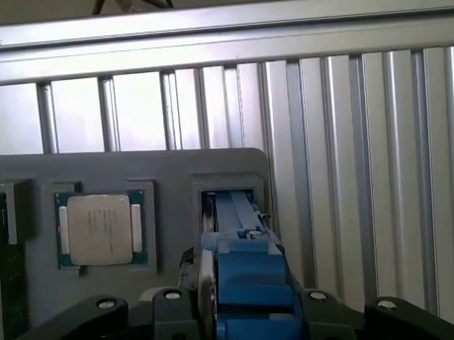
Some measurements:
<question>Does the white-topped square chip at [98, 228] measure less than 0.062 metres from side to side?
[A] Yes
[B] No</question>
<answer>A</answer>
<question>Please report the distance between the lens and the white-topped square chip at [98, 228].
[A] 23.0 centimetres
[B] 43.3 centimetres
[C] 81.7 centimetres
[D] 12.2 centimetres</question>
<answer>A</answer>
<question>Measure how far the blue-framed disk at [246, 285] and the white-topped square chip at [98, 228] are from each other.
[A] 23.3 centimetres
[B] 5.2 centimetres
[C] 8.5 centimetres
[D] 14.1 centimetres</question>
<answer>D</answer>
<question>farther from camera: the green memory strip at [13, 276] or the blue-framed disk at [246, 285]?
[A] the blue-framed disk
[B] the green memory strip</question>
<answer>B</answer>
